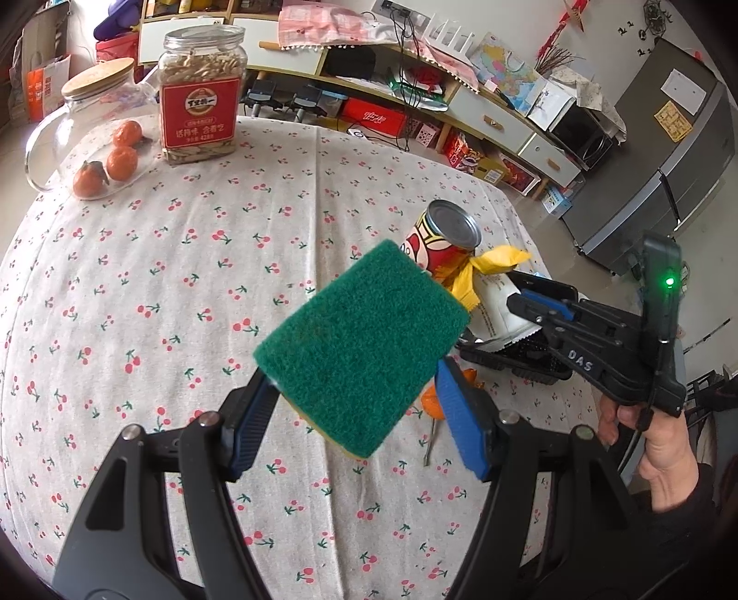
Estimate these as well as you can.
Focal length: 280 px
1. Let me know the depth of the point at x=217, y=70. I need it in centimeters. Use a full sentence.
Looking through the camera, the point at x=217, y=70 is about 18.4 centimeters away.
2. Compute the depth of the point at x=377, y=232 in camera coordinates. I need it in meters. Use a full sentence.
The point at x=377, y=232 sits 0.296 meters from the camera.
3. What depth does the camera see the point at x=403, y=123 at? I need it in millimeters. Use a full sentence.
The point at x=403, y=123 sits 1103 millimeters from the camera.
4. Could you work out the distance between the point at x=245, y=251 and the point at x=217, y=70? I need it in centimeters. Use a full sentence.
The segment joining the point at x=245, y=251 and the point at x=217, y=70 has a length of 18.5 centimeters.
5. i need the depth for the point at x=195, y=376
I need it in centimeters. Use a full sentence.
From the viewpoint of this photo, the point at x=195, y=376 is 16.2 centimeters away.
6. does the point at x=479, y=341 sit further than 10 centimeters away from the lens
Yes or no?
Yes
